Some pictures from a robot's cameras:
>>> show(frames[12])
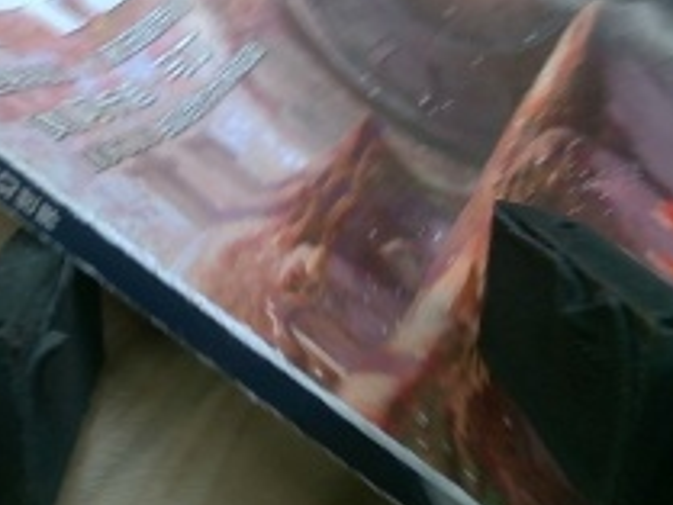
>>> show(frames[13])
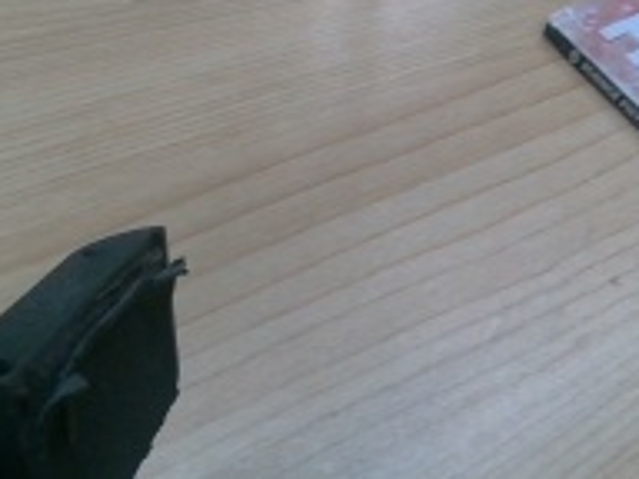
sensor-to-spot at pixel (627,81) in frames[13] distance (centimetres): 19.5
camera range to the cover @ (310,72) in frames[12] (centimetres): 12.2
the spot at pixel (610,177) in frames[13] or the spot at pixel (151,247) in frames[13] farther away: spot at pixel (610,177) in frames[13]
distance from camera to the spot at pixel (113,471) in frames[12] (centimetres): 9.6
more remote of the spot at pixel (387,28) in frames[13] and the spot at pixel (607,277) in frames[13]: spot at pixel (387,28) in frames[13]
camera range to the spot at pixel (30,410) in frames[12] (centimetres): 6.4
